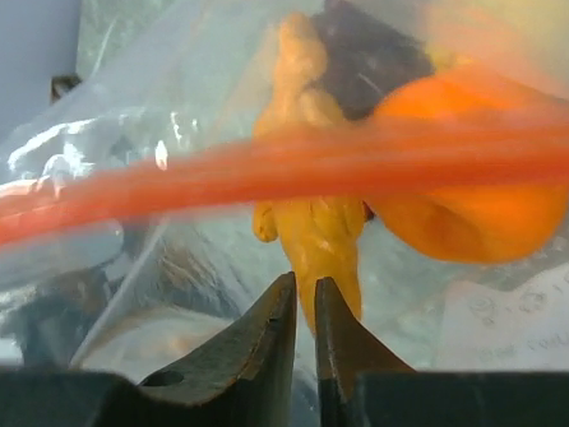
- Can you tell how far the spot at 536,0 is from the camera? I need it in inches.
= 8.0
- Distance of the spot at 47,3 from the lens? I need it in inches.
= 20.9
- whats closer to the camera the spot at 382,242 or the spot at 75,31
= spot at 382,242
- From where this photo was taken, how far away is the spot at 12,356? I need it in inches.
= 15.4
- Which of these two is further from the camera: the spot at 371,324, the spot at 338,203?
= spot at 371,324
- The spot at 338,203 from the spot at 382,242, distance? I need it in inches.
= 5.3
